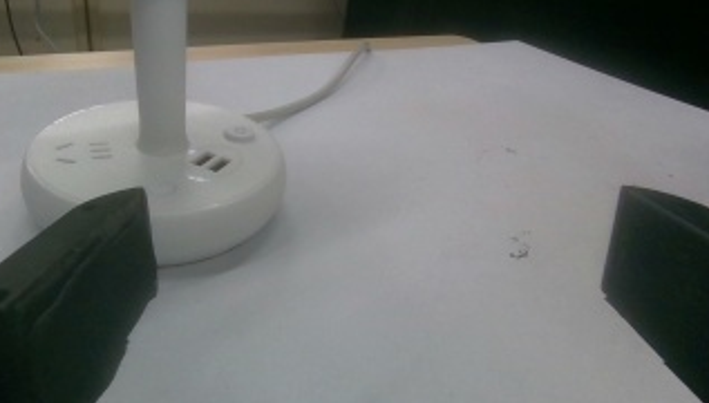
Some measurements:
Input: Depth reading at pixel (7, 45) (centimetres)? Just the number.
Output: 115.1
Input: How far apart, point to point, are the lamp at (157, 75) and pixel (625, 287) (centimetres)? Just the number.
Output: 18.4
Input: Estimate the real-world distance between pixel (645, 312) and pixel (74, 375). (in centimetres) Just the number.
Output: 8.7
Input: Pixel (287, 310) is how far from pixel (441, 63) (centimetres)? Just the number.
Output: 41.0
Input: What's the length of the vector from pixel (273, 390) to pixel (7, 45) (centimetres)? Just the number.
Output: 138.2
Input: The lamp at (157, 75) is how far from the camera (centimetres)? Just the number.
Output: 19.7
